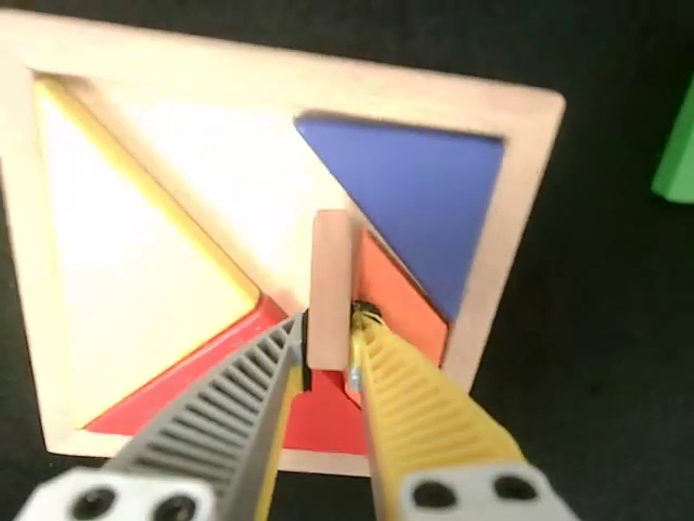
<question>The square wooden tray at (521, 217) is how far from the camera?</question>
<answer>Approximately 12 cm.</answer>
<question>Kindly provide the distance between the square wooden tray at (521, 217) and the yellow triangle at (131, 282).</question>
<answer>Around 10 cm.</answer>
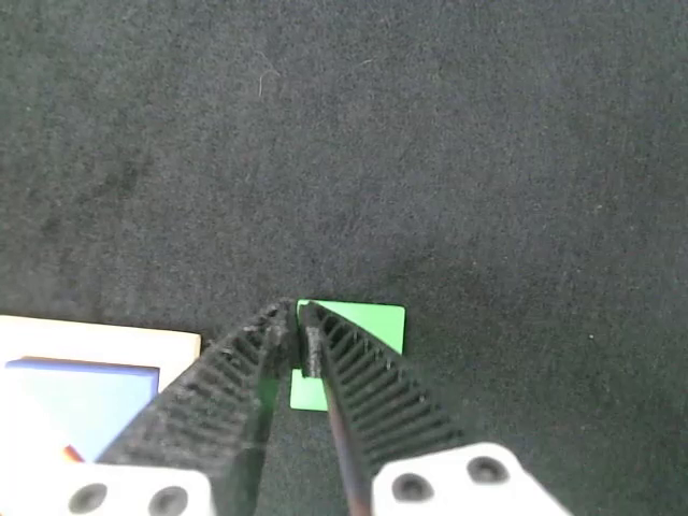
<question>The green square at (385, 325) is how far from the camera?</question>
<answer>Approximately 17 cm.</answer>
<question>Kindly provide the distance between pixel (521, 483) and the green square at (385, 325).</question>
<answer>Around 9 cm.</answer>
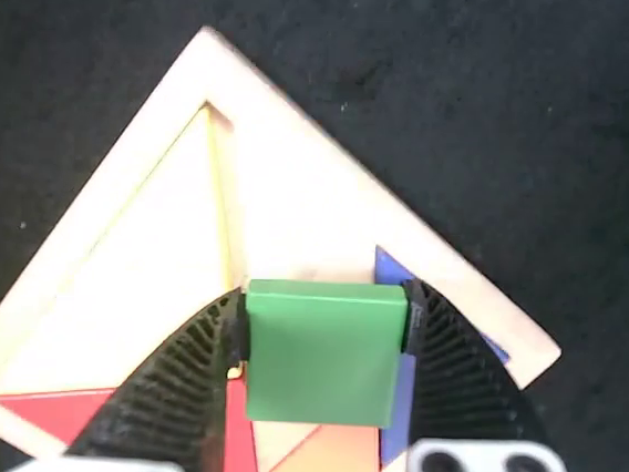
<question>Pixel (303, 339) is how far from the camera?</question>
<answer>Approximately 12 cm.</answer>
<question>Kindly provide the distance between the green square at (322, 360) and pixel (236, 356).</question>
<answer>Around 2 cm.</answer>
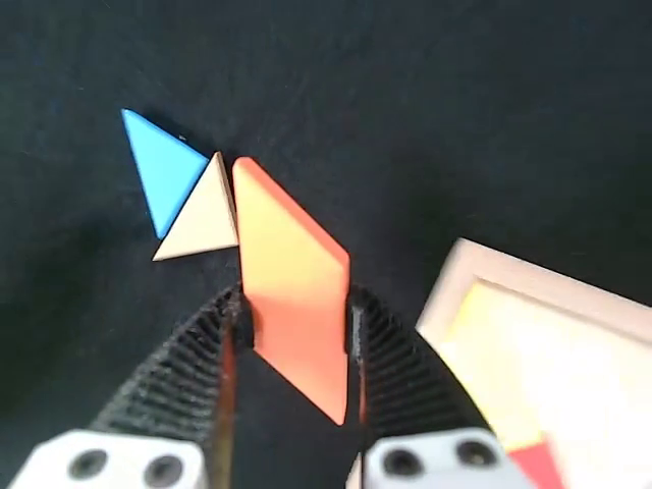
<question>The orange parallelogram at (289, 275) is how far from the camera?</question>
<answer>Approximately 13 cm.</answer>
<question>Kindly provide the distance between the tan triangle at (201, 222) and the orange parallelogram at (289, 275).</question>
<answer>Around 7 cm.</answer>
